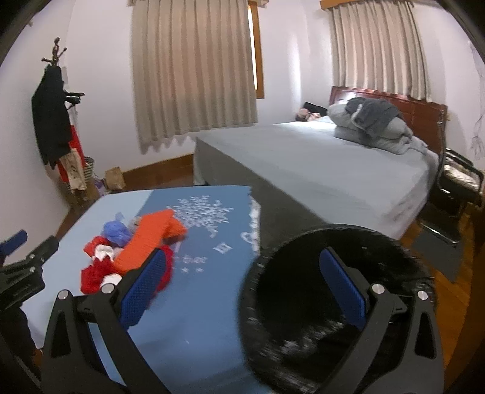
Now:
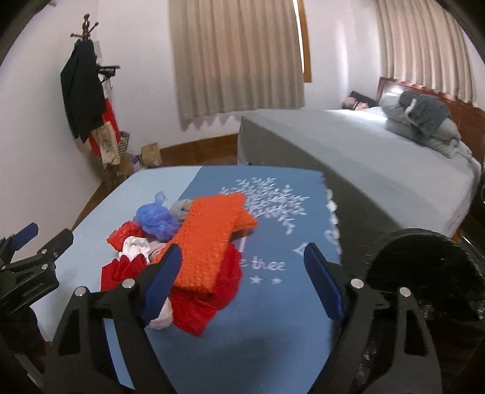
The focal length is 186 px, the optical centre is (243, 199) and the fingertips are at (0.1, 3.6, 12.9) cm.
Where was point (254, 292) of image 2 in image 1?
[183, 278]
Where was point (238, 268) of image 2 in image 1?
[172, 263]
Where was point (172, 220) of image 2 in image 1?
[128, 232]
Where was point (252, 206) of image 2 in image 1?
[187, 219]
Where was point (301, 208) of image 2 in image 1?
[225, 217]
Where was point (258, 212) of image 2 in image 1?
[191, 223]
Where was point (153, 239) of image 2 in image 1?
[115, 246]
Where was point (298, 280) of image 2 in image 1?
[214, 268]
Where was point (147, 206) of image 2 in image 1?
[110, 223]
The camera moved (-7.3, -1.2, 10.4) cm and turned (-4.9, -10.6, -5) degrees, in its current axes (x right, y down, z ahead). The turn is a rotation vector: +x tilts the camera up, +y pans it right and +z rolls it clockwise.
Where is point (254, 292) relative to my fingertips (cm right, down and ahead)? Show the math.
Match in image 1: (183, 278)
Lens distortion: too large to triangulate
Depth by eye ≈ 21.3 cm
Right of the camera ≈ 1.3 cm
Down from the camera ≈ 11.7 cm
Offset = (right, down, depth) - fingertips = (1.3, 11.7, 21.3) - (0.1, 3.6, 12.9) = (1.2, 8.1, 8.4) cm
Between the fingers? no
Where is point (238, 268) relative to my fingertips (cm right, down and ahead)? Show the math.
Match in image 1: (172, 263)
Lens distortion: too large to triangulate
Depth by eye ≈ 20.3 cm
Right of the camera ≈ -0.7 cm
Down from the camera ≈ 8.0 cm
Offset = (right, down, depth) - fingertips = (-0.7, 8.0, 20.3) - (0.1, 3.6, 12.9) = (-0.8, 4.4, 7.4) cm
Between the fingers? no
